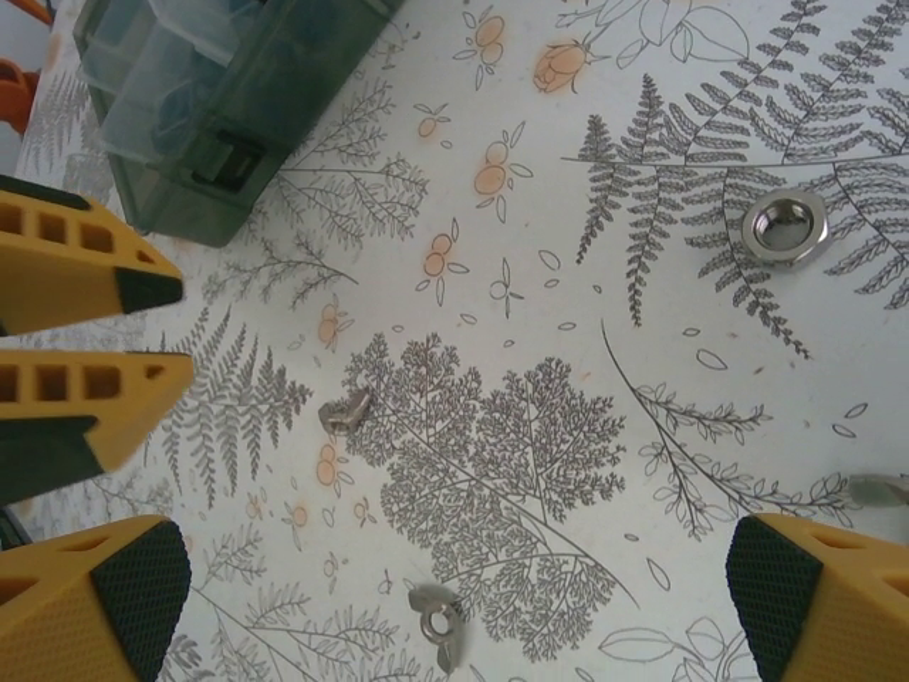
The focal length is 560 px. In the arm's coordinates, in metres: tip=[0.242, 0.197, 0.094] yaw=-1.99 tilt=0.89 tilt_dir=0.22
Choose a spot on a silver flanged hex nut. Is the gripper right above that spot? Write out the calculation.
Silver flanged hex nut: at (781, 209)
Spot straight below the gripper: (631, 509)
Gap right in the image ≈ 0.047 m
Gap up in the image ≈ 0.074 m
Image right, in the arm's axes = (cos(yaw), sin(yaw)) = (cos(-1.99), sin(-1.99)) = (-0.407, -0.913)
Image up, in the arm's axes = (-sin(yaw), cos(yaw)) = (0.913, -0.407)
Move = gap right × image right + gap up × image up = 0.047 × (-0.407, -0.913) + 0.074 × (0.913, -0.407) = (0.048, -0.073) m
New position = tip + move = (0.242, 0.197) + (0.048, -0.073) = (0.290, 0.124) m
Length of the move = √(0.048² + (-0.073)²) = 0.087 m
Lined up (within 0.02 m)? 0.087 ≥ 0.02, so no
